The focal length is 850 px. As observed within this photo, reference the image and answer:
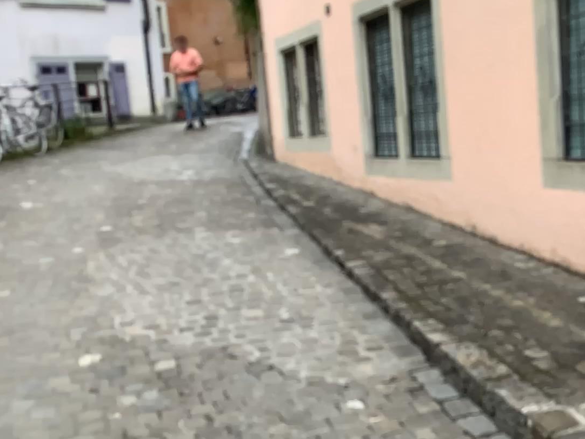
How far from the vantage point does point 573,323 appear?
11.6ft

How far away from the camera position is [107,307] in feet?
14.6

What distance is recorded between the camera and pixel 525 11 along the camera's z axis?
450 centimetres

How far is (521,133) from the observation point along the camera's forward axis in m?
4.68

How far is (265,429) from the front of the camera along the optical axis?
3.01 metres

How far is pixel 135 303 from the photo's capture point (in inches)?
177

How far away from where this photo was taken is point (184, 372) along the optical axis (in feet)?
11.7

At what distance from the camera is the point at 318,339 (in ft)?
12.6

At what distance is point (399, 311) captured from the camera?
4.00m
